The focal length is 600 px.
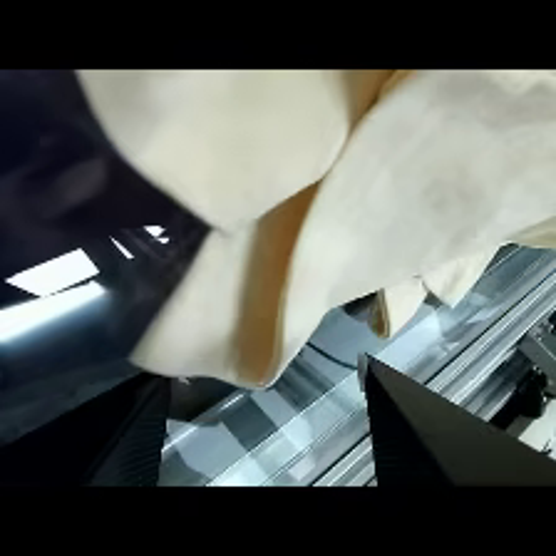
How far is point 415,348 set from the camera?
326 mm

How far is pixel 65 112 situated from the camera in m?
0.130

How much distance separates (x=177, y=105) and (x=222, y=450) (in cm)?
15.4

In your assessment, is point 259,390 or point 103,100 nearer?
point 103,100

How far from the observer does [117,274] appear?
0.555 ft

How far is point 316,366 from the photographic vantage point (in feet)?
0.890

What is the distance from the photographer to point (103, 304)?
172 mm

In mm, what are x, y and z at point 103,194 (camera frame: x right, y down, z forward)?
(-39, -23, 150)

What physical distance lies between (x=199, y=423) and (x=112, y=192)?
116 millimetres

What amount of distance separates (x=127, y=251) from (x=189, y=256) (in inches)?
0.91

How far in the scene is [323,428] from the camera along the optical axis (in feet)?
0.983

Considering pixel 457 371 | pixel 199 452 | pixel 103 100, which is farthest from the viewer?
pixel 457 371

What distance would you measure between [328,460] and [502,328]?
0.168m

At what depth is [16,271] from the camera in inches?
5.76

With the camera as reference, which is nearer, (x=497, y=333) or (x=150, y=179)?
(x=150, y=179)

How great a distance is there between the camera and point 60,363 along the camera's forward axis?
0.174 meters

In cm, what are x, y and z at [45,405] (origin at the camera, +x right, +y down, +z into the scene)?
(-6.4, 3.6, 18.0)

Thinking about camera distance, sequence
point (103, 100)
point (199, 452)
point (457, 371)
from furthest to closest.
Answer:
point (457, 371)
point (199, 452)
point (103, 100)

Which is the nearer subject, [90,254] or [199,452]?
[90,254]

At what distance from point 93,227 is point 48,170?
22 mm

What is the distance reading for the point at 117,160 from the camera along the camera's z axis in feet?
0.481

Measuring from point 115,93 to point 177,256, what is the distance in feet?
0.190

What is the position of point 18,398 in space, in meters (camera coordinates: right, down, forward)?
(-0.069, 0.032, 0.171)
